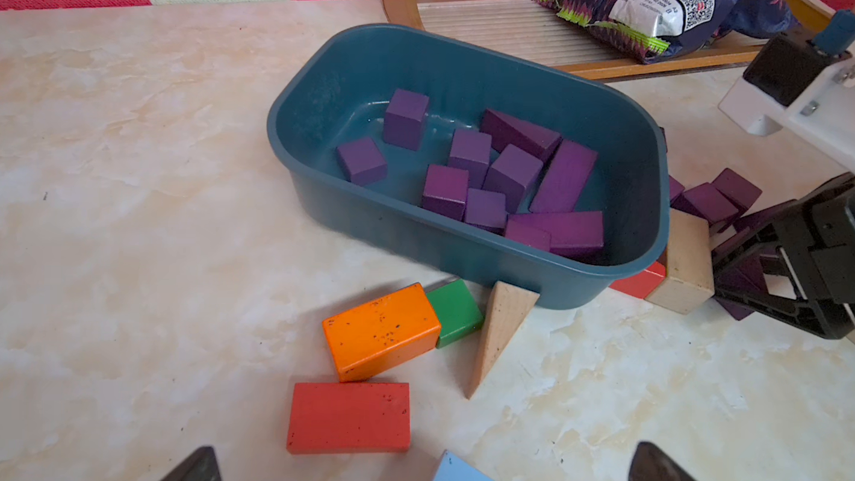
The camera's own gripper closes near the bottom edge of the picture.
- the storage bin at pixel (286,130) vs the tan wedge closer to fingers: The tan wedge.
